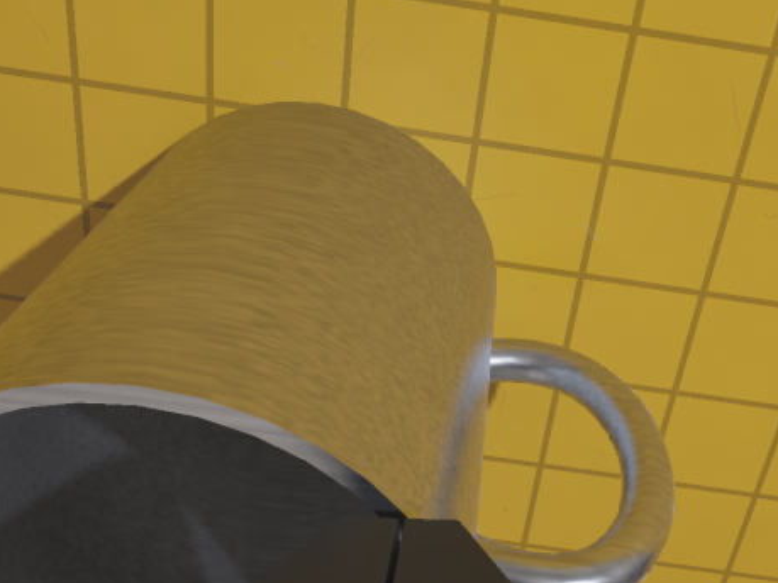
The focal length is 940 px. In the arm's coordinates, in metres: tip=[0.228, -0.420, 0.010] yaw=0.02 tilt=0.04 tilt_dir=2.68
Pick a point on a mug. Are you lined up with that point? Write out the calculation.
Mug: at (265, 331)
Where the gripper would land: (408, 527)
Gap right in the picture ≈ -0.023 m
Gap up in the picture ≈ 0.018 m
Picture right, in the arm's axes = (cos(yaw), sin(yaw)) = (cos(0.02), sin(0.02)) = (1.000, 0.020)
Picture up, in the arm's axes = (-sin(yaw), cos(yaw)) = (-0.020, 1.000)
Move = gap right × picture right + gap up × picture up = -0.023 × (1.000, 0.020) + 0.018 × (-0.020, 1.000) = (-0.023, 0.018) m
Target = tip + move = (0.228, -0.420) + (-0.023, 0.018) = (0.205, -0.402) m
Distance to move = √((-0.023)² + 0.018²) = 0.029 m
Lined up (within 0.02 m)? 0.029 ≥ 0.02, so no
